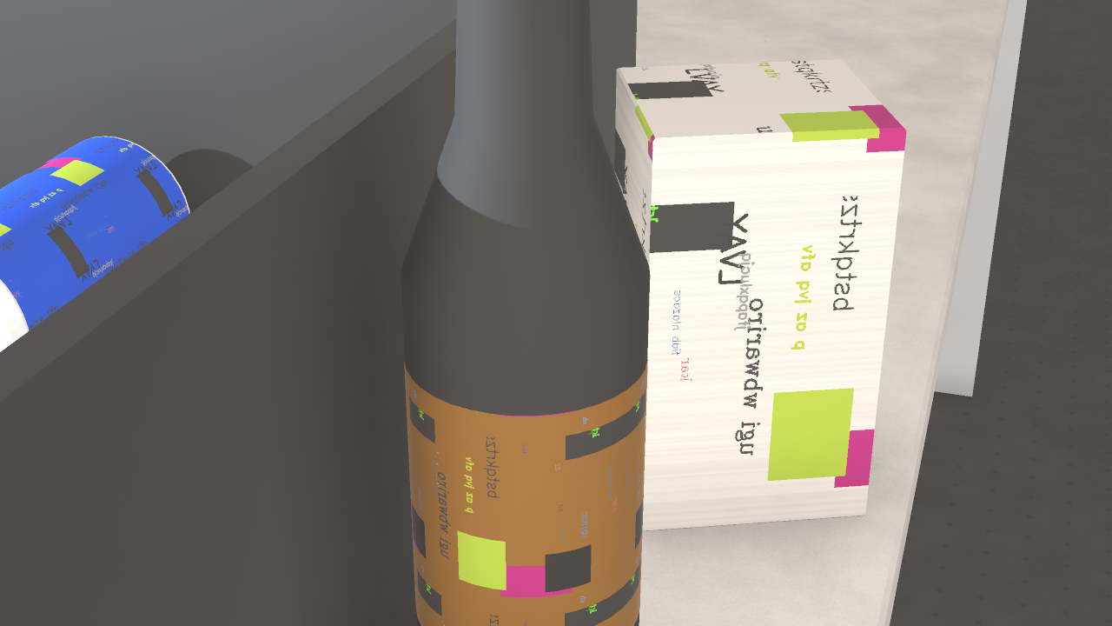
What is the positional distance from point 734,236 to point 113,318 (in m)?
0.234

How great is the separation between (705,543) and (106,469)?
10.39 inches

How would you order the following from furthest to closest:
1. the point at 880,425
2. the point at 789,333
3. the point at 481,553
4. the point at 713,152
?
the point at 880,425 > the point at 789,333 > the point at 713,152 > the point at 481,553

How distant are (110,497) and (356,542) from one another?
125 millimetres

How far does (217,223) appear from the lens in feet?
1.069

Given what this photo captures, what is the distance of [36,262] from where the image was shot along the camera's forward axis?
0.577 m

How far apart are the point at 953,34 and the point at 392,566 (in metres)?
0.703

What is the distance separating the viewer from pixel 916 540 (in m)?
1.768

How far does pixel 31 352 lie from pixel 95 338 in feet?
0.041

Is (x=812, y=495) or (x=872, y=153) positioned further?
(x=812, y=495)

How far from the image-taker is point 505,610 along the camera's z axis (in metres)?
0.390

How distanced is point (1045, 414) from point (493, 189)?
1.789 metres

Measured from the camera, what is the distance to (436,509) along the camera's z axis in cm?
38.7

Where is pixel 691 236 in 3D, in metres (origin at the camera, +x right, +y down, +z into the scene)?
(0.041, -0.023, 0.476)

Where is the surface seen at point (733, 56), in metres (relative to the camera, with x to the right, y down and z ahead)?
(0.110, -0.160, 0.984)

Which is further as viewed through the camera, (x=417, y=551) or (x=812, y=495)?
(x=812, y=495)

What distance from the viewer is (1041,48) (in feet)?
11.153

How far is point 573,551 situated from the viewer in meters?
0.384

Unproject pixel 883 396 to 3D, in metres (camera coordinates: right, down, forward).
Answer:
(0.125, 0.032, 0.604)

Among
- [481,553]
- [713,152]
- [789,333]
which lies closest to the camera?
[481,553]

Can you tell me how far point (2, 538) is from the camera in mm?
266

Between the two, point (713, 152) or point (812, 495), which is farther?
point (812, 495)

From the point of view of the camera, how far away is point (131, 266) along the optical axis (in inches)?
12.10
